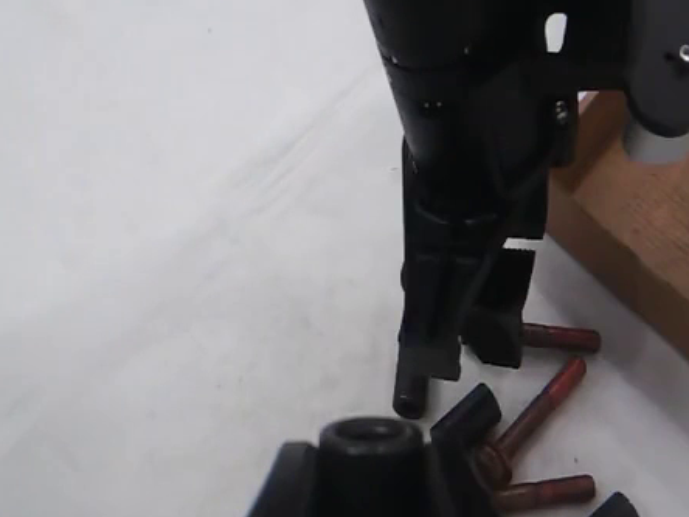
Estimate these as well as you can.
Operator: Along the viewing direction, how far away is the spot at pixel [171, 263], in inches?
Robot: Approximately 15.3in
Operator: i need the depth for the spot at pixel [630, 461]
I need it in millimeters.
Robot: Approximately 313mm
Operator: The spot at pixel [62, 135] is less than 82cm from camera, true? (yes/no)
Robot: Yes
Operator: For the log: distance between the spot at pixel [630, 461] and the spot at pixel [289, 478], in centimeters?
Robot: Approximately 25.0cm
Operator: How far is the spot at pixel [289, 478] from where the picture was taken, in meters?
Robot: Approximately 0.104m
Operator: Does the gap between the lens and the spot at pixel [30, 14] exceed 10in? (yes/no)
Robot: Yes
